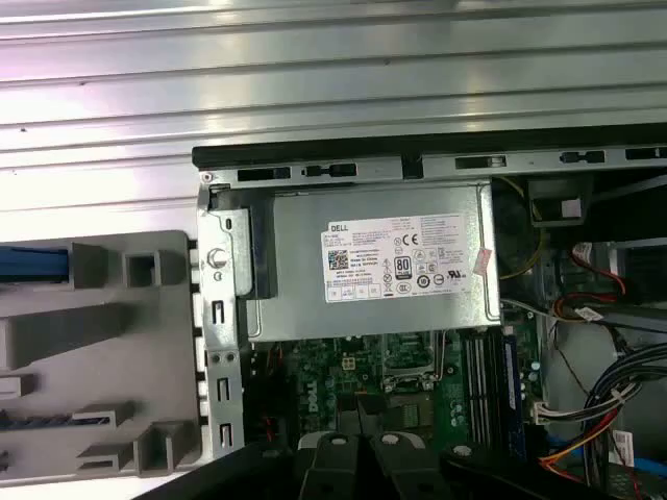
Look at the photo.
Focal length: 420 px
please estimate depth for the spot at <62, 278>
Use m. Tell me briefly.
The camera is 0.323 m from the spot at <62, 278>.
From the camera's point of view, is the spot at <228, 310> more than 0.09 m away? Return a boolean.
True
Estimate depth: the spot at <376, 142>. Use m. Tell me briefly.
Its depth is about 0.210 m.
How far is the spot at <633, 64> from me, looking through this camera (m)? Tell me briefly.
The depth is 0.394 m.
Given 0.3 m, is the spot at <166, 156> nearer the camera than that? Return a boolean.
False
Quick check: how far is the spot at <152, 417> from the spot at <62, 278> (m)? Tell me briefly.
Just about 0.142 m.
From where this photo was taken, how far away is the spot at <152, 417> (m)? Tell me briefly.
I'd estimate 0.362 m.
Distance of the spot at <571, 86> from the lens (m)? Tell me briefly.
It's 0.391 m away.
